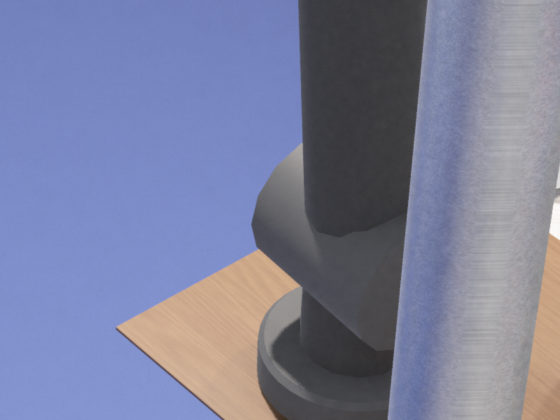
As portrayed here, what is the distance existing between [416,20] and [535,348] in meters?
0.35

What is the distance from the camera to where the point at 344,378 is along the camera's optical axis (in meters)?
1.47

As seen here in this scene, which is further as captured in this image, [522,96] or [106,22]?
[106,22]

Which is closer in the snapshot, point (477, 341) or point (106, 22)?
point (477, 341)

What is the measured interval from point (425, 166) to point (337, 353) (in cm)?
56.7

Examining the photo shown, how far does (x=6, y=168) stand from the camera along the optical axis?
2.67 m

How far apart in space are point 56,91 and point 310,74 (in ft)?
4.90

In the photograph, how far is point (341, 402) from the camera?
145.7cm

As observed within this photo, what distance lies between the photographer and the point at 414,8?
128.9 cm

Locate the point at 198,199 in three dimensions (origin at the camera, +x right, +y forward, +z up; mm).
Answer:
(-97, 2633, 12)

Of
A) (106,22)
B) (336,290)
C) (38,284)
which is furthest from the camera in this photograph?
(106,22)

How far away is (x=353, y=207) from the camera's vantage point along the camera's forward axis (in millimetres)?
1379

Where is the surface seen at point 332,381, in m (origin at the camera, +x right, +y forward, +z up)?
(0.035, 1.472, -0.114)

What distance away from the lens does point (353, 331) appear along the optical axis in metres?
1.41

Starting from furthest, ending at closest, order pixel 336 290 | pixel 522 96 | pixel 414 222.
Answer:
1. pixel 336 290
2. pixel 414 222
3. pixel 522 96

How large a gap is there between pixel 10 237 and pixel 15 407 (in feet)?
0.92

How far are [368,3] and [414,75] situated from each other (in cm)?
7.2

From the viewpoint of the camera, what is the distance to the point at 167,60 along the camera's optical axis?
284.8 cm

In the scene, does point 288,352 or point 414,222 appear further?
point 288,352

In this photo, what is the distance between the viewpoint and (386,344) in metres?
1.43

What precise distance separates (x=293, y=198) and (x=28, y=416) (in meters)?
0.98

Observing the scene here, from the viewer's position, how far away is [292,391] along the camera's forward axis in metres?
1.47

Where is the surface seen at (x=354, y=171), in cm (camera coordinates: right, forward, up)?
(4.6, 135.8, 2.4)
